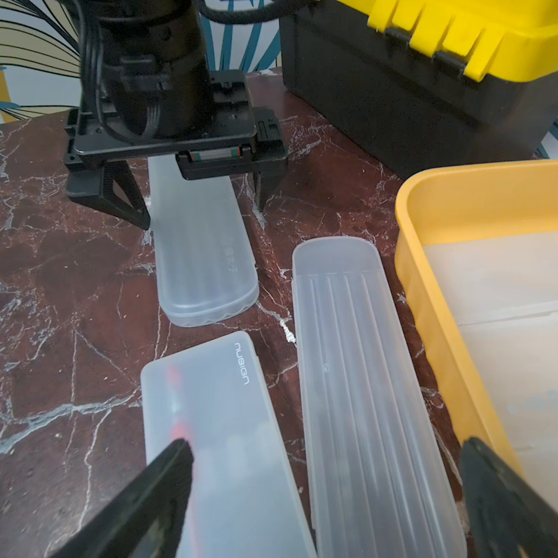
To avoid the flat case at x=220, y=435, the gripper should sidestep right.
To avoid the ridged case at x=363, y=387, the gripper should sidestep left.
